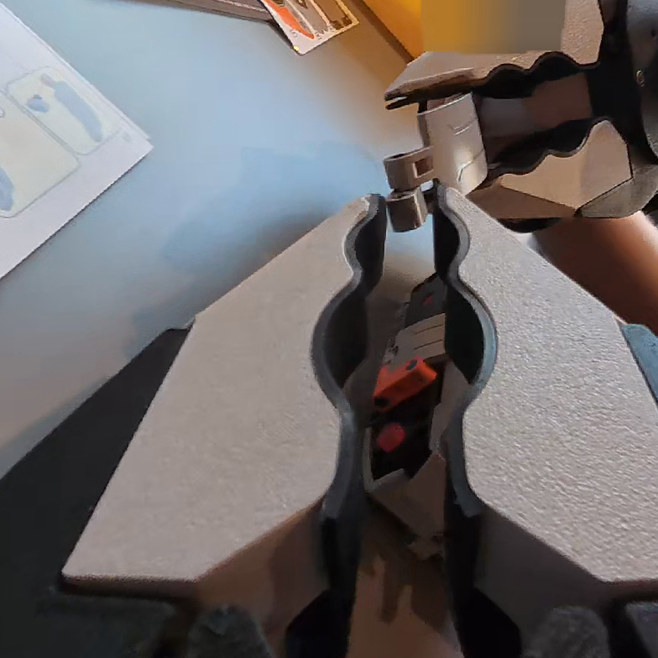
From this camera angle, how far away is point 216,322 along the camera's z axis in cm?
10.0

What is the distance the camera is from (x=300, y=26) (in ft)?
1.212

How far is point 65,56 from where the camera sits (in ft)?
0.716

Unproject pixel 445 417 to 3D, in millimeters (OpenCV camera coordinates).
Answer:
(34, 24, 192)

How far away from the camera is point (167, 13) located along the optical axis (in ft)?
0.916

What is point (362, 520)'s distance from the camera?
207mm

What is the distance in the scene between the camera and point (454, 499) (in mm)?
77

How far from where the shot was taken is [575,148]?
0.219m

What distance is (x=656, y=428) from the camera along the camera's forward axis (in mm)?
76

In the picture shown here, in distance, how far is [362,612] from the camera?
0.621 ft
